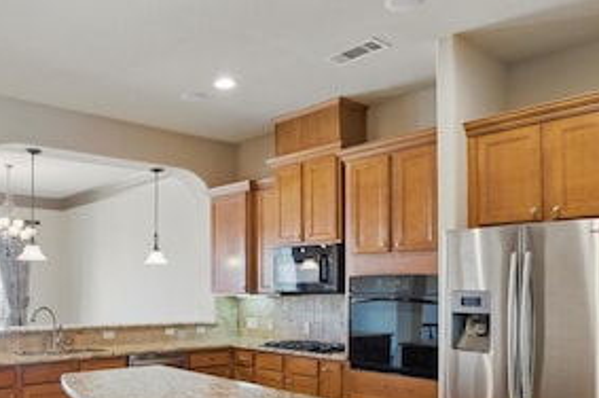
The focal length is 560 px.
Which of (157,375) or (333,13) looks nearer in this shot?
(157,375)

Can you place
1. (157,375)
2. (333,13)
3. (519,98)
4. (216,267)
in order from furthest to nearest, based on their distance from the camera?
(216,267) > (519,98) > (333,13) > (157,375)

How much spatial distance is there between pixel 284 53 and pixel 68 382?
2616mm

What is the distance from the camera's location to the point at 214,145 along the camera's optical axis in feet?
20.7

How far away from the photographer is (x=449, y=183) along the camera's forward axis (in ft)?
13.2

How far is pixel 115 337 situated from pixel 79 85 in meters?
2.31

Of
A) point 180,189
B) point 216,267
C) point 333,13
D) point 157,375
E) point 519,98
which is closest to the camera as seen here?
point 157,375

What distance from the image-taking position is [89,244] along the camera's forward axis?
8.93 metres

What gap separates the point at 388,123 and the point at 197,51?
1967 mm

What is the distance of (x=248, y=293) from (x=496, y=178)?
8.85ft

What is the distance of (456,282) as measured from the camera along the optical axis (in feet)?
11.8

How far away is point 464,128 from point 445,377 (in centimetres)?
162

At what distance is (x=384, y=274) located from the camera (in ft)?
14.5

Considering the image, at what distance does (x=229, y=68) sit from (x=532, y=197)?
7.24 feet

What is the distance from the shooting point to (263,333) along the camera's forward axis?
5.99 m

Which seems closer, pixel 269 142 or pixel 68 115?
pixel 68 115

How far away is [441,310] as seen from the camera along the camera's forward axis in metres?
3.74

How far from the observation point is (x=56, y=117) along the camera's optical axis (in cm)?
485

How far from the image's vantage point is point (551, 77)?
14.3 feet

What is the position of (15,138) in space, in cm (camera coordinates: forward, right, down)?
(456, -242, -52)

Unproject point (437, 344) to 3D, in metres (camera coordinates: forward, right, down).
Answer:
(3.94, 0.89, 1.00)

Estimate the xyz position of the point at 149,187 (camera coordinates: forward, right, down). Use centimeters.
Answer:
(794, -219, -15)

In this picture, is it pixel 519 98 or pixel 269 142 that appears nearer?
pixel 519 98
